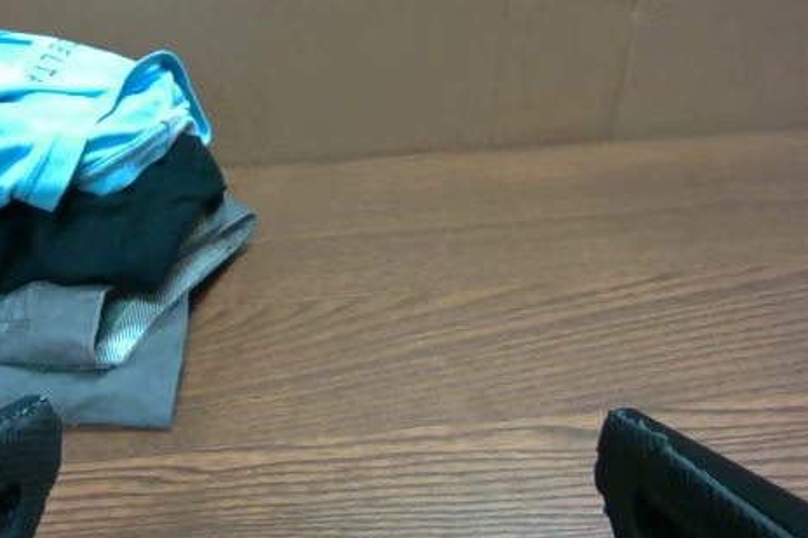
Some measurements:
end effector tip to the black fabric at x=105, y=242 distance:
25.9 cm
fingertips → the light blue shirt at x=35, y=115:
32.9 cm
